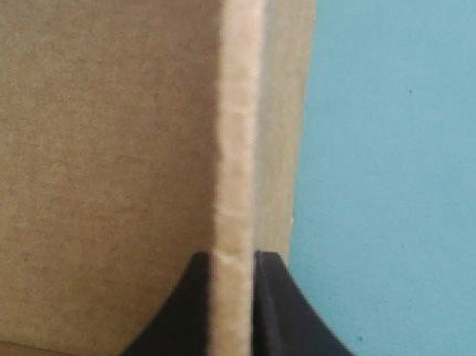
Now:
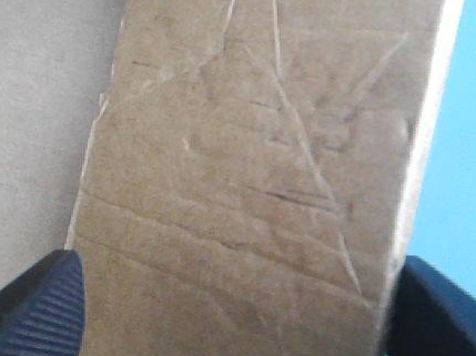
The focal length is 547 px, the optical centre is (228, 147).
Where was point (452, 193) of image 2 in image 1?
[334, 136]
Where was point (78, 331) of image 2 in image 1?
on the gripper
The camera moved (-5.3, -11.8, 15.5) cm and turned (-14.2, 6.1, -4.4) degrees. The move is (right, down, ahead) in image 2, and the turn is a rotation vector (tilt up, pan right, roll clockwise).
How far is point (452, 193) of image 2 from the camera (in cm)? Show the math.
In image 1: (334, 136)
Lens distortion: small
Without the rotation = (334, 136) rotated by (14.2, -6.1, 4.4) degrees = (283, 4)
Shift in y = 4 − 193 = -189 px
Pixels from centre = 4 − 147 = -143 px
Depth = (focal length × move down − pixels from centre × move ahead) ÷ shift = (547 × (-11.8) − (-143) × 15.5) ÷ (-189) = (-6454.6 − (-2216.5)) ÷ (-189) = -4238.1 ÷ (-189) = 22.4 cm
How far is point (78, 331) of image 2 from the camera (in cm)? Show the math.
In image 1: it moves with the camera, so can't triangulate
Depth by eye ≈ 11.8 cm
